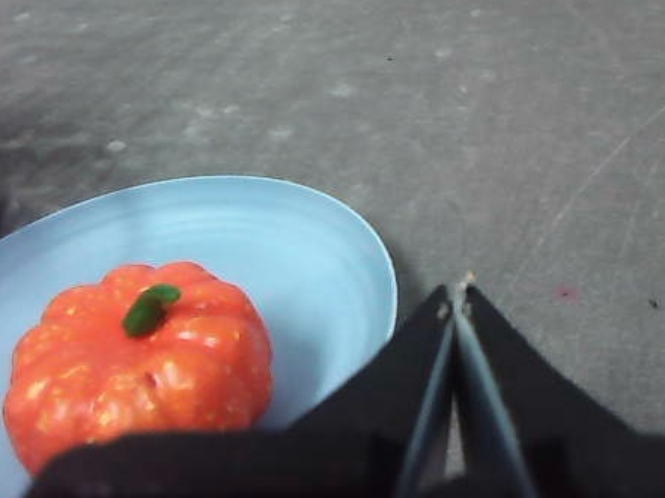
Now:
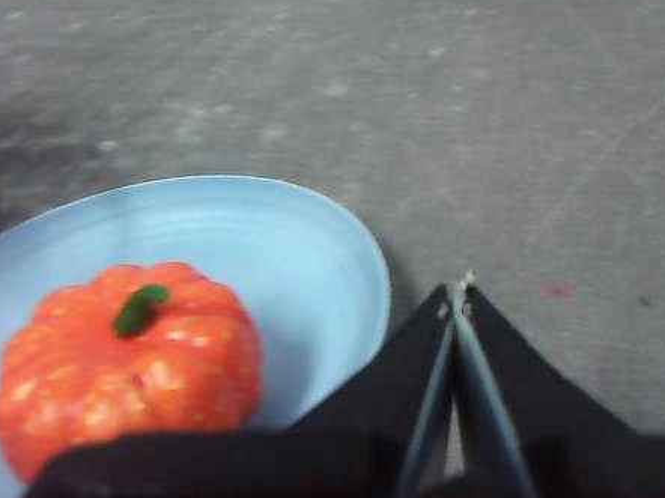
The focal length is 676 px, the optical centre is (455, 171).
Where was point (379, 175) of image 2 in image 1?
[387, 176]
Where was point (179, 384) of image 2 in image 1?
[190, 384]
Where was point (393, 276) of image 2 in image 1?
[400, 276]
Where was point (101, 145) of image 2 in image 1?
[110, 145]
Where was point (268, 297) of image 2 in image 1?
[277, 297]
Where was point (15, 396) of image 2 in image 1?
[28, 395]
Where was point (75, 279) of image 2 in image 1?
[85, 279]
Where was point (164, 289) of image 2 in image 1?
[175, 289]
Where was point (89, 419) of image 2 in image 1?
[101, 418]
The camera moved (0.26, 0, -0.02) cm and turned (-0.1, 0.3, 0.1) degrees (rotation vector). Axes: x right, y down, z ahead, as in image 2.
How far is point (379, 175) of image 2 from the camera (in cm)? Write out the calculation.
Same point in image 1: (387, 176)
Lens distortion: small
Without the rotation = (387, 176) rotated by (0.1, -0.3, -0.1) degrees = (383, 175)
Disparity in x = 383 - 379 = 4 px, too small to triangulate
Depth: about 38.1 cm
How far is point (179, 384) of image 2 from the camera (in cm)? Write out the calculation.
Same point in image 1: (190, 384)
Lens distortion: small
Without the rotation = (190, 384) rotated by (0.1, -0.3, -0.1) degrees = (186, 384)
Disparity in x = 186 - 179 = 7 px, too small to triangulate
Depth: about 19.7 cm
